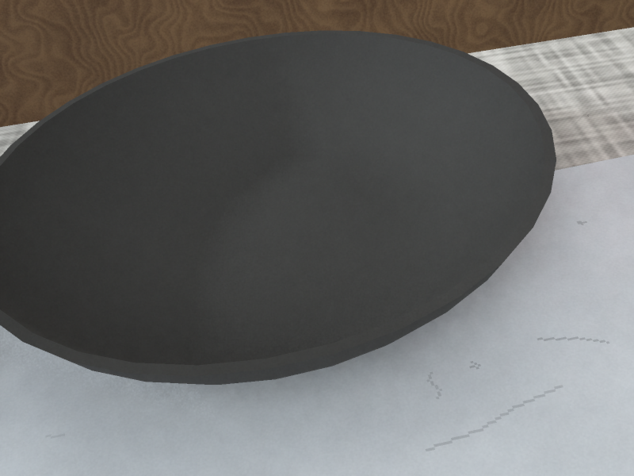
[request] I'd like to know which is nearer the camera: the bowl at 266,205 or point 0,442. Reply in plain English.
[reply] The closer one is point 0,442.
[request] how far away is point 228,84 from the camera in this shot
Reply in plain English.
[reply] Close to 28.3 centimetres.
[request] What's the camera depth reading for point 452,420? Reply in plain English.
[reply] I'd say 17.7 centimetres.
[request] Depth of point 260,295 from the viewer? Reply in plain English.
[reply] Looks like 21.5 centimetres.
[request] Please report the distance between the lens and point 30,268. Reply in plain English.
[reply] Point 30,268 sits about 21.3 centimetres away.
